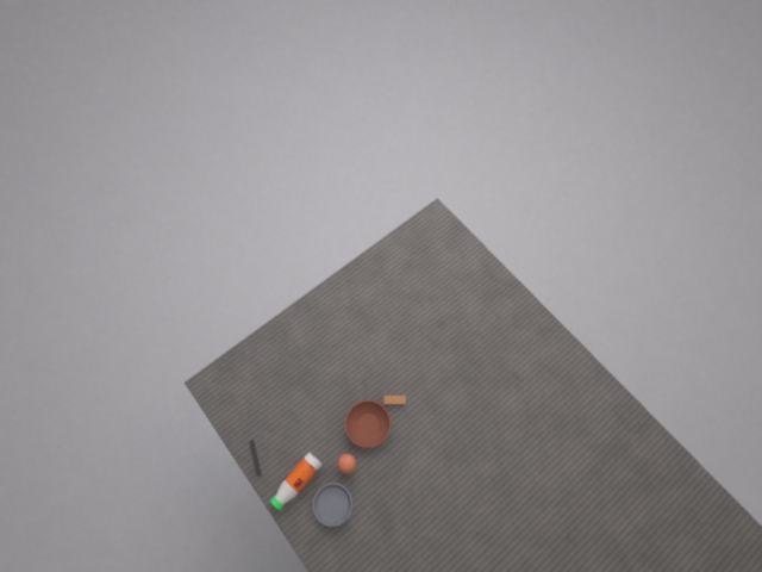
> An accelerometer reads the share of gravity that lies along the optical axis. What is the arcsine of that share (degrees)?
69°
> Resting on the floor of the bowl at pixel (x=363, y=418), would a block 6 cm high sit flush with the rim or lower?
no
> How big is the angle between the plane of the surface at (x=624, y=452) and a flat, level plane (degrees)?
0°
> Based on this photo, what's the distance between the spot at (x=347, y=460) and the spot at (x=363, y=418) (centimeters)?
11 cm
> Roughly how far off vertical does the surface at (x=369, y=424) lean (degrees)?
90°
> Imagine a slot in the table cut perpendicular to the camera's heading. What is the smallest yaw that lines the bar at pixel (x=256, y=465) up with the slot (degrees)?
72°
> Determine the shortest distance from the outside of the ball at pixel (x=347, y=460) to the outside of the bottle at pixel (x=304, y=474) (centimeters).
4 cm
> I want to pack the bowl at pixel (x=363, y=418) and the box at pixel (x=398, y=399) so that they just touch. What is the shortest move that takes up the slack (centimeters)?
1 cm
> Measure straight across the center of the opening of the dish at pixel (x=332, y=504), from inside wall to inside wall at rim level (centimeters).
8 cm
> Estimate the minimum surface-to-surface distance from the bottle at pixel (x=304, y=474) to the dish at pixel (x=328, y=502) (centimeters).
3 cm
